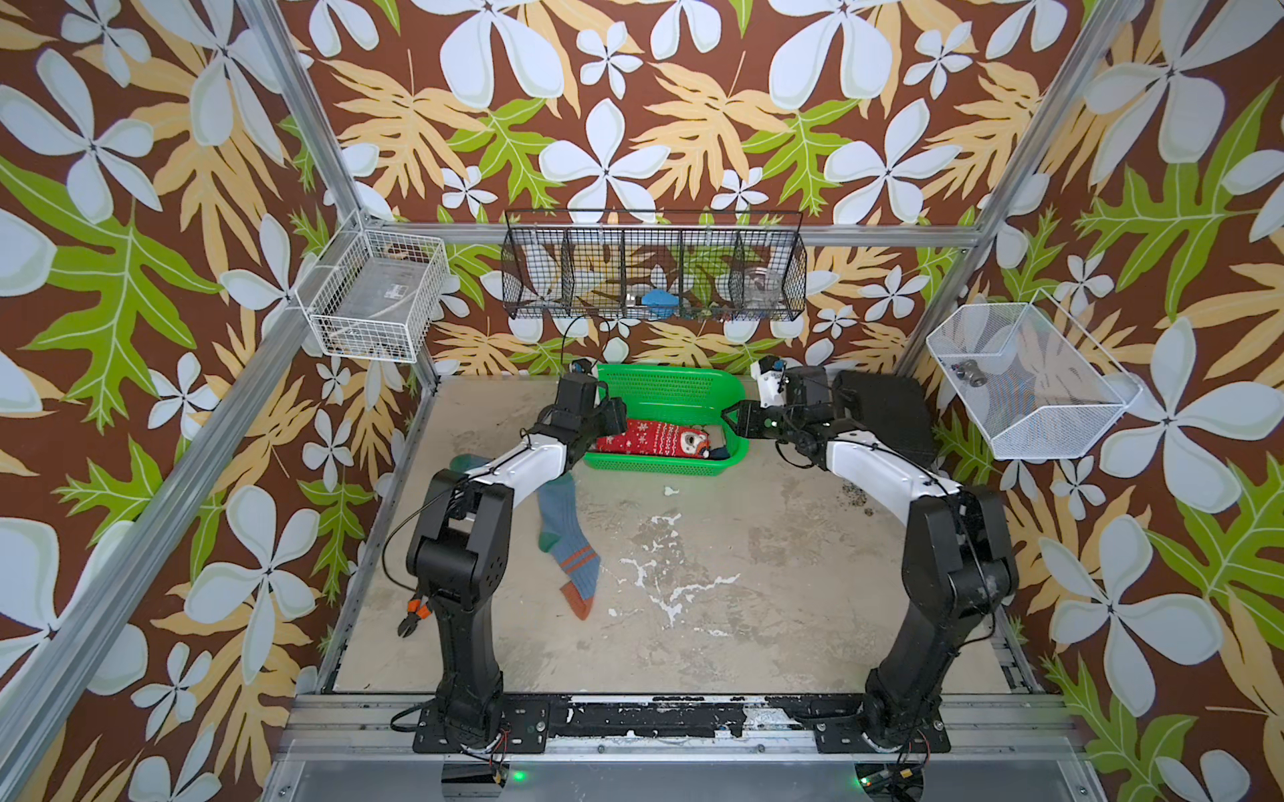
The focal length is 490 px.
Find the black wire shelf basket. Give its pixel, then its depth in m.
(568, 264), 0.988 m
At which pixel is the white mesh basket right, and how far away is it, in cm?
(1034, 383), 83.1 cm
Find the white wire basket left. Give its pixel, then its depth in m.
(371, 296), 0.862 m
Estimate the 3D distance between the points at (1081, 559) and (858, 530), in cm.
33.0
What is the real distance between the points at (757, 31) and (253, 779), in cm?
129.0
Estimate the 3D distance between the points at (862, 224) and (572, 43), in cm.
60.4
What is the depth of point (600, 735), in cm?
75.3
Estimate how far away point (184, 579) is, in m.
0.58
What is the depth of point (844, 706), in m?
0.77
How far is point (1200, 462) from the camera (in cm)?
57.5
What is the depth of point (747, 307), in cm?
100.2
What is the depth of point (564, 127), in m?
0.81
